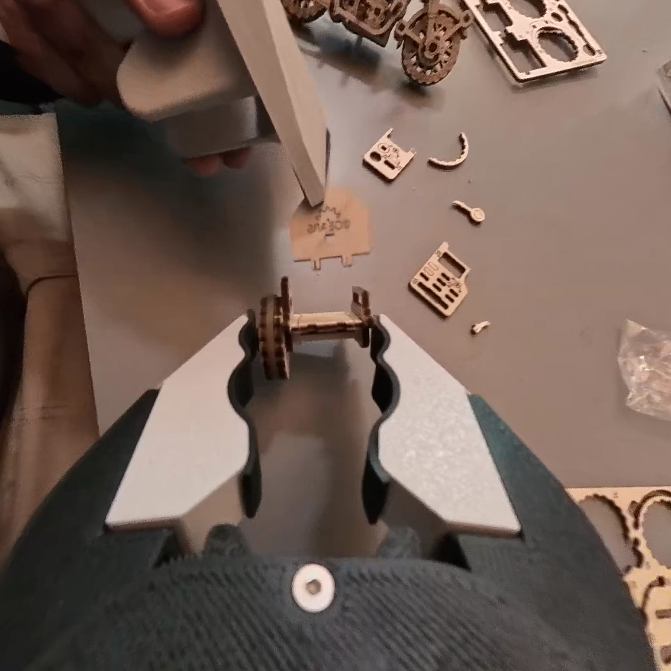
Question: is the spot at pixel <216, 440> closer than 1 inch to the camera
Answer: Nope.

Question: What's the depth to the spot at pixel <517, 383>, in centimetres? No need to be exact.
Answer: About 19 centimetres from the camera.

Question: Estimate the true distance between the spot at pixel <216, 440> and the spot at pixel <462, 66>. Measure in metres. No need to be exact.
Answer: I'd say 0.30 metres.

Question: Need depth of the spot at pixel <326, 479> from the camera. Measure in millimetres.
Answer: About 154 millimetres from the camera.

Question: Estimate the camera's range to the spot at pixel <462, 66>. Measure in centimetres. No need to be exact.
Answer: Close to 26 centimetres.

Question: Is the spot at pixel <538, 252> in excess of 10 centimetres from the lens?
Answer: Yep.

